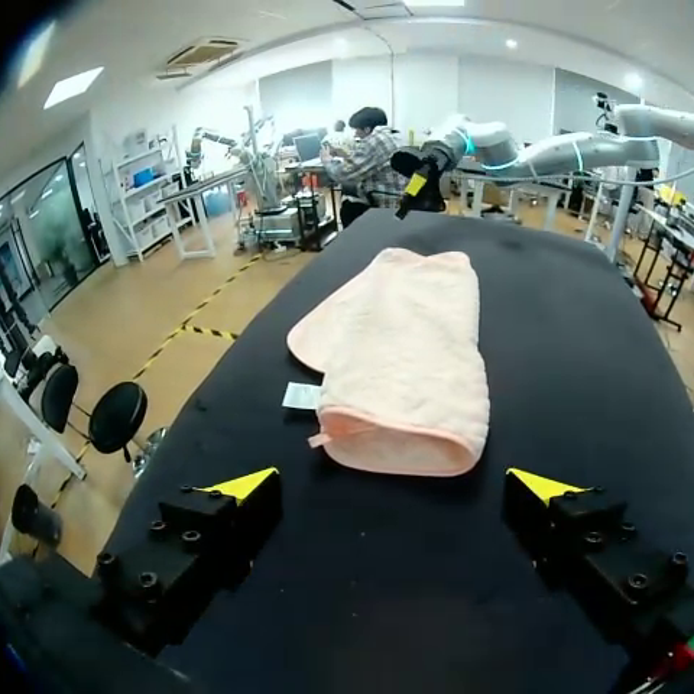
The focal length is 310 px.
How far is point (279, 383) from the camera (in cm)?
34.1
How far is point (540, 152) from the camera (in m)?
0.51
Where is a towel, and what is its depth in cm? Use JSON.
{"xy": [391, 340], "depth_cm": 34.1}
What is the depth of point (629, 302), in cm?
47.3
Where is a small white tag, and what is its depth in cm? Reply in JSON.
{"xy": [304, 396], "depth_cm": 31.1}
